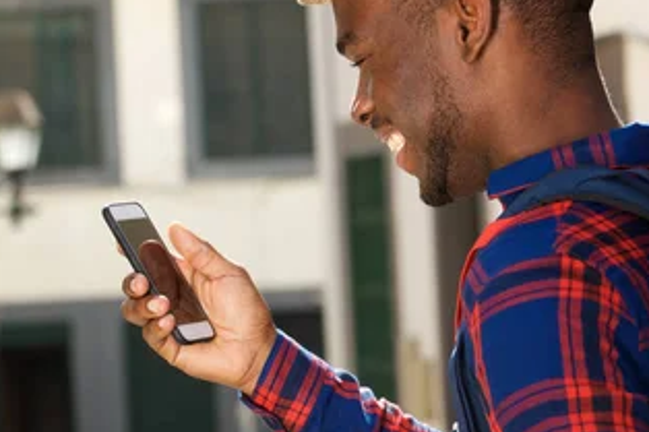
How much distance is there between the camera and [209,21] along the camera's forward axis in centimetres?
2151

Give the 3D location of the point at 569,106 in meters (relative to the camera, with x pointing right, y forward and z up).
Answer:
(0.23, 2.22, 0.11)

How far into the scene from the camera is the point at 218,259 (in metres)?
2.61

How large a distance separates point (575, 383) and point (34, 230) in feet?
64.9

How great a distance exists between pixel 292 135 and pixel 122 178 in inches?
63.7

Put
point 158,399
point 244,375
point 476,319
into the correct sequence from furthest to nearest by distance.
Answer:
point 158,399 → point 244,375 → point 476,319

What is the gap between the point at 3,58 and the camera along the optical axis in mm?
21812

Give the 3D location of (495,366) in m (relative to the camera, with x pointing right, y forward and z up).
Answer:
(0.14, 1.96, -0.13)

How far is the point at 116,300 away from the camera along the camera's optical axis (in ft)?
70.8

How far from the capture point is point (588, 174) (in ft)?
6.94

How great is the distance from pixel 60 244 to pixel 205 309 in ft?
62.2

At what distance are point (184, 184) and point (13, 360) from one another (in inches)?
93.4

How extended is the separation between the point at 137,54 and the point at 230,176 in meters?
1.42

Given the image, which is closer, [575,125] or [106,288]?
[575,125]

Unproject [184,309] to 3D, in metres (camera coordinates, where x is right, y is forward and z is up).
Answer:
(-0.15, 2.59, -0.10)

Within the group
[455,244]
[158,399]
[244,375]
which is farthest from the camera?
[158,399]

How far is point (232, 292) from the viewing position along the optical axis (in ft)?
8.69

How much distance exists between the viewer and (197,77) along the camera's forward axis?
21637 millimetres

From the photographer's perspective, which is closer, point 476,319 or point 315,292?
point 476,319

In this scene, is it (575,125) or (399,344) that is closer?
(575,125)

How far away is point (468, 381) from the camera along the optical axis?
2.06 m

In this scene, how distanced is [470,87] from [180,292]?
0.53 m

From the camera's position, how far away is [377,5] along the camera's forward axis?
2.26 m
